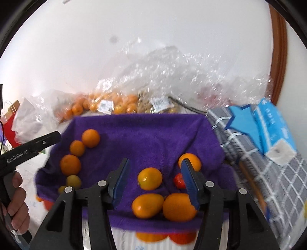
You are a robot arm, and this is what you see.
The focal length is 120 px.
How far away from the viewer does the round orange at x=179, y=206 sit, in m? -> around 0.111 m
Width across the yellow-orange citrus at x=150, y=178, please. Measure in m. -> around 0.036 m
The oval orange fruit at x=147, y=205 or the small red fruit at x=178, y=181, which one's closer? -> the oval orange fruit
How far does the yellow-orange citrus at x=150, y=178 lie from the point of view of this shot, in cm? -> around 15.1 cm
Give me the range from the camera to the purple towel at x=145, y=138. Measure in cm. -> around 23.8 cm
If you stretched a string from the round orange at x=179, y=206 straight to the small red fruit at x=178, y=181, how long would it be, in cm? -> around 4.6 cm
